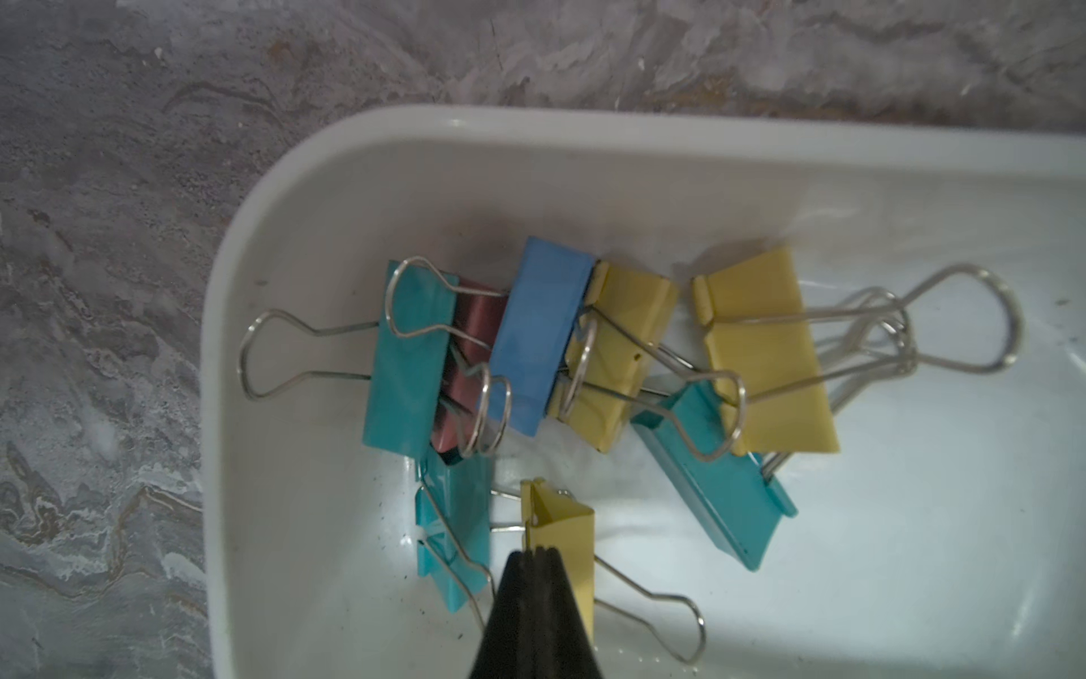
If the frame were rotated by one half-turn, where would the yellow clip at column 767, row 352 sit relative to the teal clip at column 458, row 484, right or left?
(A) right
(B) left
(B) left
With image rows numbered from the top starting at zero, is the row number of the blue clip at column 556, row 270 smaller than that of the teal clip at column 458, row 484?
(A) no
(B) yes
(B) yes
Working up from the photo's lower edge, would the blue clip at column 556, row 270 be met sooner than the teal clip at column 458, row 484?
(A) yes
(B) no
(B) no
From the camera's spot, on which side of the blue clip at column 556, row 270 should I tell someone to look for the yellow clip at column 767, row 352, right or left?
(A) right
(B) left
(A) right
